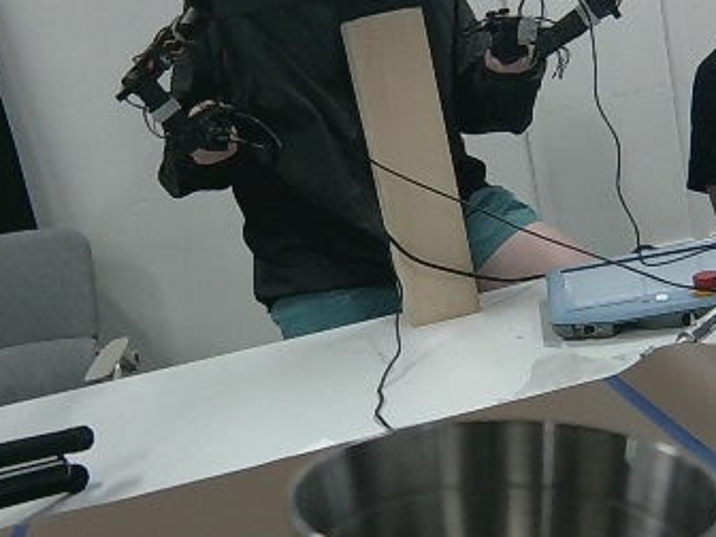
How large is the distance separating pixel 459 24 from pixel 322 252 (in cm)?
44.8

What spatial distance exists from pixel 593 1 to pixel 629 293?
0.41 metres

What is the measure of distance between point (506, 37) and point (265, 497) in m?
0.93

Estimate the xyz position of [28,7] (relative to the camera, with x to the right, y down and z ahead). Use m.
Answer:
(-0.754, -0.599, 2.340)

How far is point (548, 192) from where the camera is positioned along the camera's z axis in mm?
2628

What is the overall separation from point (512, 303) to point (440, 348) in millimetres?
163

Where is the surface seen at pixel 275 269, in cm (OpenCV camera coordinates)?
(-13.4, 0.2, 164.4)

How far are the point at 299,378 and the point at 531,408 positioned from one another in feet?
1.85

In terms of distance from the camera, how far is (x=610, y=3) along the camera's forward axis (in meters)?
1.29

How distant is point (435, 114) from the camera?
124.0 centimetres

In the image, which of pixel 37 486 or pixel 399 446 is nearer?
pixel 399 446

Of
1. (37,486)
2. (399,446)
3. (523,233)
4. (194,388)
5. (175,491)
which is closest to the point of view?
(399,446)

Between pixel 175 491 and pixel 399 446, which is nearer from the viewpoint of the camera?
pixel 399 446

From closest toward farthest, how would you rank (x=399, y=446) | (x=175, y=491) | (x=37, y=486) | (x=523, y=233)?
(x=399, y=446) → (x=175, y=491) → (x=37, y=486) → (x=523, y=233)

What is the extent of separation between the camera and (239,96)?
164.0 centimetres

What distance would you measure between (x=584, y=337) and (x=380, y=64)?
41.9cm

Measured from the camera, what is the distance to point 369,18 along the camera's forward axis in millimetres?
1212

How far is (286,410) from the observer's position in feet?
3.55

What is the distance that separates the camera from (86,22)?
2.36m

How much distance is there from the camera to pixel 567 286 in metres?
1.20

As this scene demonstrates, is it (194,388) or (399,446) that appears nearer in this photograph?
(399,446)

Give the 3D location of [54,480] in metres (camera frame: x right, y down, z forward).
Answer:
(-0.281, 0.197, 0.932)

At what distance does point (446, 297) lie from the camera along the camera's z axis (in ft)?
4.20
